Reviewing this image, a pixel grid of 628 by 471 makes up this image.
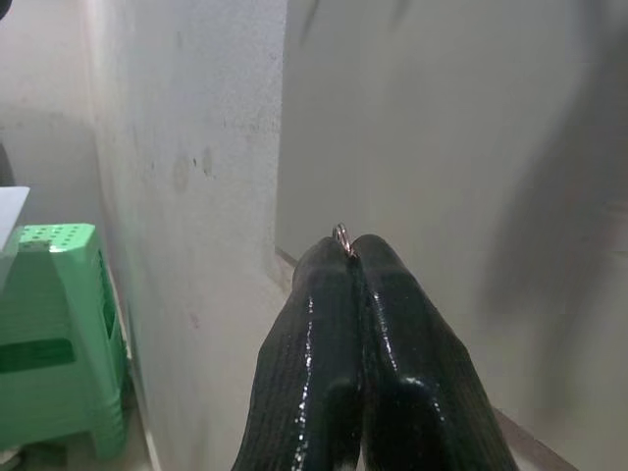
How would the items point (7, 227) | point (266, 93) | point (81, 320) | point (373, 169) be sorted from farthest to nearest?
point (81, 320) → point (7, 227) → point (266, 93) → point (373, 169)

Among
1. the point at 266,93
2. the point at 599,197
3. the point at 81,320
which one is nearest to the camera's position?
the point at 599,197

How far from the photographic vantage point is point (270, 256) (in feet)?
0.799

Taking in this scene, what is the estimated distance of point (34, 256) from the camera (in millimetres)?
830

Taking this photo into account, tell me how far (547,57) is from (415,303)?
0.066 metres

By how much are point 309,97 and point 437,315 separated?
0.138 meters

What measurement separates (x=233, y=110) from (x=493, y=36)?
20.4 centimetres

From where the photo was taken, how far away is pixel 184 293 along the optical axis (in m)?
0.462

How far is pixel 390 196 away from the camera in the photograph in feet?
0.456

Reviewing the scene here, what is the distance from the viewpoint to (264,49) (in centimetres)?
22.3

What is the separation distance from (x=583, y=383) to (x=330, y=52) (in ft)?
0.469

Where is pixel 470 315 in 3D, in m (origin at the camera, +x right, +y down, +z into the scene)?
(0.046, 0.024, 0.114)

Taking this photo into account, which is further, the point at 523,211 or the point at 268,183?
the point at 268,183

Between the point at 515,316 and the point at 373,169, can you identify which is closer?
the point at 515,316

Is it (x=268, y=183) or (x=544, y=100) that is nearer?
(x=544, y=100)

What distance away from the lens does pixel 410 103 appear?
0.126m

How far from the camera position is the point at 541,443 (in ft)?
0.328

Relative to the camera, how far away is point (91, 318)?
2.954 ft

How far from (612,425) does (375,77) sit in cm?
11.9

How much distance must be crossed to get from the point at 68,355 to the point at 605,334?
1.052 metres

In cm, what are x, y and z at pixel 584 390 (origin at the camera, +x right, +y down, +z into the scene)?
(6.2, 3.6, 8.9)

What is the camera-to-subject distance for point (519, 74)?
0.094 meters

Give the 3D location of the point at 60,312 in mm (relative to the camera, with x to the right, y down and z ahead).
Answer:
(-557, 179, 869)
